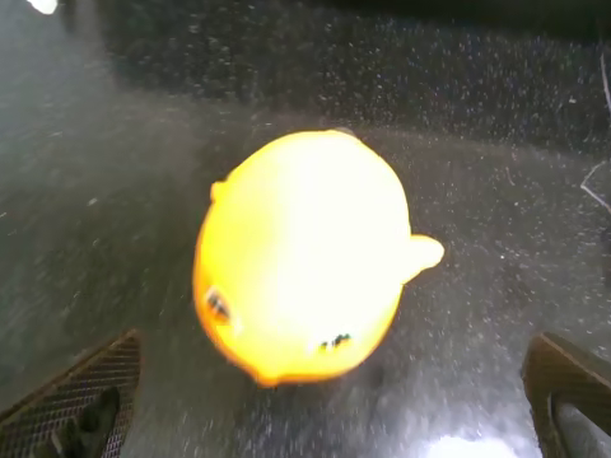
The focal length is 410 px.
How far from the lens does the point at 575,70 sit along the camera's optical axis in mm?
274

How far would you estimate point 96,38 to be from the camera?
0.294 m

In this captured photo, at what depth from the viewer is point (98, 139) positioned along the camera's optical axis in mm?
267

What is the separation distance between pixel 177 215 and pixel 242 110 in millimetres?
82

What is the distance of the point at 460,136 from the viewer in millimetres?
261

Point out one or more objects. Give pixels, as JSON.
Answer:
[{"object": "plush toy", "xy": [307, 255]}]

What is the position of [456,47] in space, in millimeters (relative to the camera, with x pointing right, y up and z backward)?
(104, 125, -283)

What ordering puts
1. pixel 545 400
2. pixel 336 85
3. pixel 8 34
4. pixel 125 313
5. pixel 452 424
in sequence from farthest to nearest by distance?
1. pixel 8 34
2. pixel 336 85
3. pixel 125 313
4. pixel 452 424
5. pixel 545 400

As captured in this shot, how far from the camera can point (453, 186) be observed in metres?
0.250

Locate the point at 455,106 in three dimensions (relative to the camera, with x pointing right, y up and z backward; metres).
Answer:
(0.098, 0.080, -0.268)

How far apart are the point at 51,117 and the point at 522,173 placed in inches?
12.00

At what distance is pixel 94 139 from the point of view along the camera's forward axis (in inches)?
10.51

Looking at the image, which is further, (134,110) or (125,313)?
(134,110)

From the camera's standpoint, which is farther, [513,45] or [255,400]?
[513,45]

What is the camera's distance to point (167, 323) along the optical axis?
22.7 cm

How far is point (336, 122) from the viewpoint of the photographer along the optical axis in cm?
26.6

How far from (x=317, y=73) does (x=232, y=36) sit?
68 millimetres

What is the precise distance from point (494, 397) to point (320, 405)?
90mm
